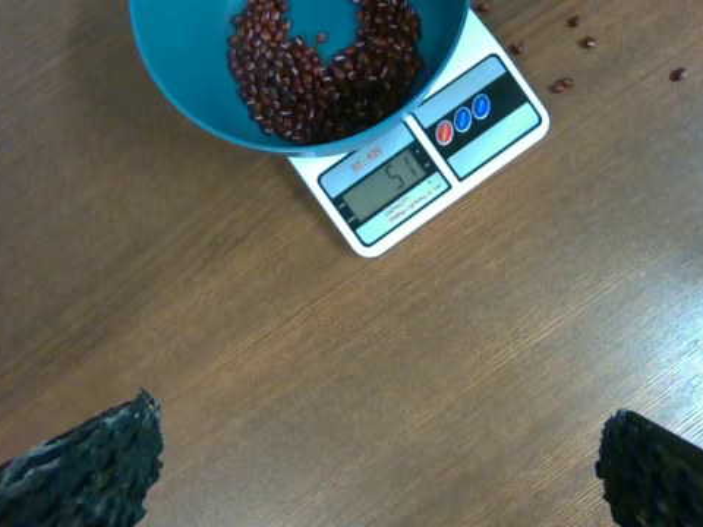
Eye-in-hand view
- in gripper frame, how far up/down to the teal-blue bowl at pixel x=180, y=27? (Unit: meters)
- 0.076 meters up
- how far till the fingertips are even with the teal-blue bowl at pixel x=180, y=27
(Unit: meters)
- 0.248 meters
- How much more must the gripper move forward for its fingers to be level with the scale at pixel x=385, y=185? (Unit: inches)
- 8.8 inches
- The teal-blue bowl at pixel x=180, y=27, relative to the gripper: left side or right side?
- left
